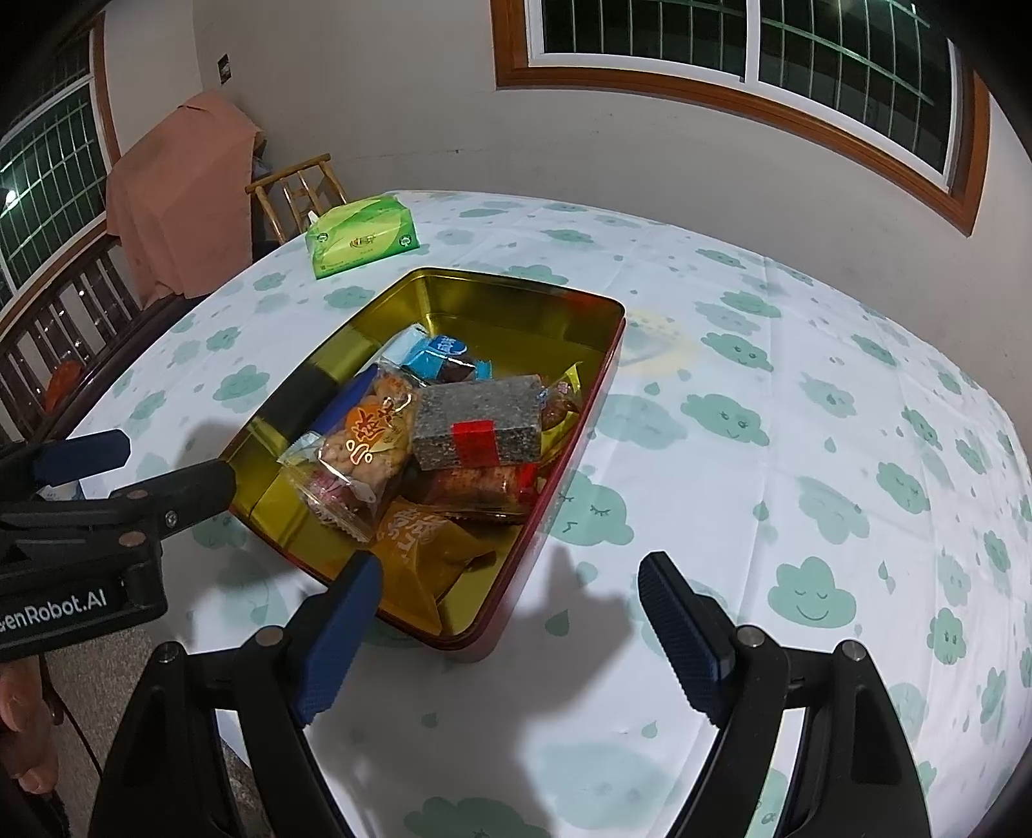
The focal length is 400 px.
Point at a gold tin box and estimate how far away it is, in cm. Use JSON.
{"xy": [516, 303], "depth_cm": 28.5}
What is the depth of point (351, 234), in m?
0.39
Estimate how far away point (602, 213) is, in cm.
49.9
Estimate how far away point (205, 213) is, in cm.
123.6
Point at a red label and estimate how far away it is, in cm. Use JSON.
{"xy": [478, 428], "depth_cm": 16.9}
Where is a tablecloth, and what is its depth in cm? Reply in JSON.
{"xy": [807, 452], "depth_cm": 22.2}
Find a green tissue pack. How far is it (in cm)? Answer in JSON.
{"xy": [362, 239], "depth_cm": 39.4}
